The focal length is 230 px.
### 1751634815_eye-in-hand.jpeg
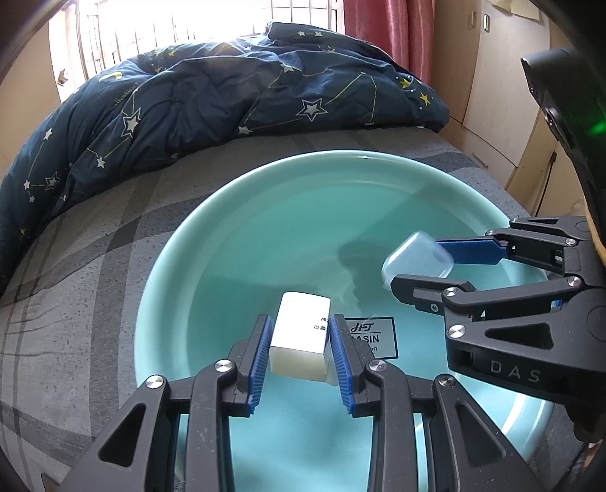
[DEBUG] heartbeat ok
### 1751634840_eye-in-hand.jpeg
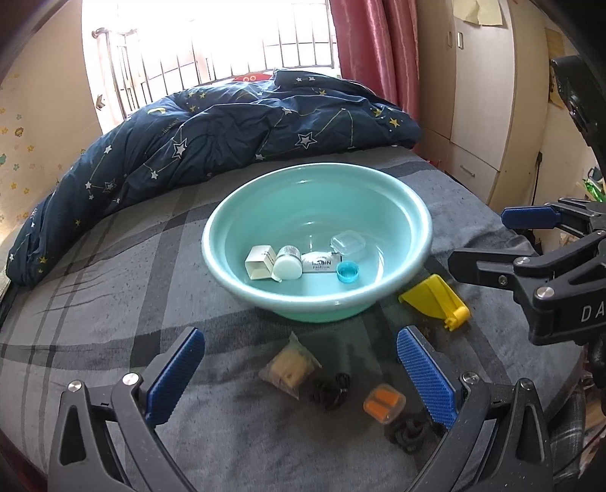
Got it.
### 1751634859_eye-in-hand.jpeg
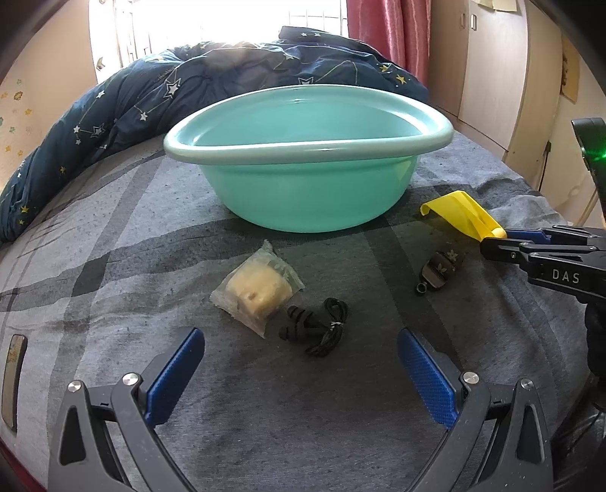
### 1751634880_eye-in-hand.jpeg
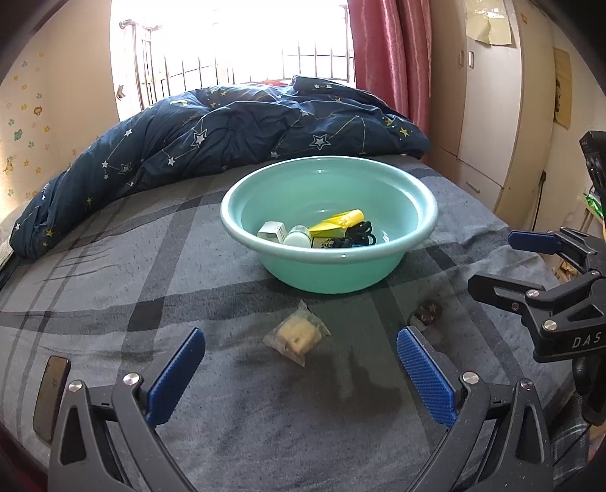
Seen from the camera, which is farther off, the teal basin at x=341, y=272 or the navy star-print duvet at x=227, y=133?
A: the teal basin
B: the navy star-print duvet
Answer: B
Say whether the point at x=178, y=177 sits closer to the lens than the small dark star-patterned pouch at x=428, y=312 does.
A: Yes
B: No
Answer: B
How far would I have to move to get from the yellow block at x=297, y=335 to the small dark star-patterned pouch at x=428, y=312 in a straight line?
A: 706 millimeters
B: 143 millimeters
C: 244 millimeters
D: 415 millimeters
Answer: B
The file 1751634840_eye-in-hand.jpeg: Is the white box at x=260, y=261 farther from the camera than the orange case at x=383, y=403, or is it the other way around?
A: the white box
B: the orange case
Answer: A
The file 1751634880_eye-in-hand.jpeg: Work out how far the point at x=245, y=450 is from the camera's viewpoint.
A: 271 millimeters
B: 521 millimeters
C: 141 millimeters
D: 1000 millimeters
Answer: C
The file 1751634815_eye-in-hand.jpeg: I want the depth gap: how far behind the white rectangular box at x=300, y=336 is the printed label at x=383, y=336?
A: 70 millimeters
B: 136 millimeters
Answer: A
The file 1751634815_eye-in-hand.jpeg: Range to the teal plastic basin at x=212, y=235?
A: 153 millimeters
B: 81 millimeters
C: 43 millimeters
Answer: A
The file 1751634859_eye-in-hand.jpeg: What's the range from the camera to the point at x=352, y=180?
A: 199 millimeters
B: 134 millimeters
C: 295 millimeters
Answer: B
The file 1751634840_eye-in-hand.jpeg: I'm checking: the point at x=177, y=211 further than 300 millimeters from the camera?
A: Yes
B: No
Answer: A
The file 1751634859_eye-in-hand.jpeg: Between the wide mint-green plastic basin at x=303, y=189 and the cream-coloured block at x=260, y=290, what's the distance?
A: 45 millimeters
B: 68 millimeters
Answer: B
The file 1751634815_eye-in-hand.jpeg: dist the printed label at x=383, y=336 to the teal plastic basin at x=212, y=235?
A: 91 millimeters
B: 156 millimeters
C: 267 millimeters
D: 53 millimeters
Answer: B
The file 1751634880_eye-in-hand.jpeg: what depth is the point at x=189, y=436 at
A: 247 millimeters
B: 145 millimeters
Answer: B
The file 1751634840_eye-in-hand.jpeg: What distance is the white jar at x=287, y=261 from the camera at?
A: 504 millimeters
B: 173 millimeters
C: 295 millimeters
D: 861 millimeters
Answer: C
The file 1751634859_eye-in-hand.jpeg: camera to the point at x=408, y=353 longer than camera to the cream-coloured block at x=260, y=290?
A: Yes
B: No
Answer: B
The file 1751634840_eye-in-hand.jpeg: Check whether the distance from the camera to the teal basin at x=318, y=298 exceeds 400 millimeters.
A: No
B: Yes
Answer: A
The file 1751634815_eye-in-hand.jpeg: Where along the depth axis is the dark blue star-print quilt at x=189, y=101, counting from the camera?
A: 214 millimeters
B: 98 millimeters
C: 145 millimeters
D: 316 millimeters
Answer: D
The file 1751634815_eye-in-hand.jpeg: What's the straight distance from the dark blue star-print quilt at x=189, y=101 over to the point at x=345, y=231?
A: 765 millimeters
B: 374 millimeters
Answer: B
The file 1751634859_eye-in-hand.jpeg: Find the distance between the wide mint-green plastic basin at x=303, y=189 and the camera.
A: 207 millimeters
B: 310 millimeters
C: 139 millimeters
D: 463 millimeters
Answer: C
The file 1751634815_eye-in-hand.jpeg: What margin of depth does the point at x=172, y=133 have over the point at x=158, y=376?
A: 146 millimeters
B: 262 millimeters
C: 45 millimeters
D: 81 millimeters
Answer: B
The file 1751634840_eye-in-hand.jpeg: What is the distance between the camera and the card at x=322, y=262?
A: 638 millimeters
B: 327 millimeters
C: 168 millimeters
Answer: B
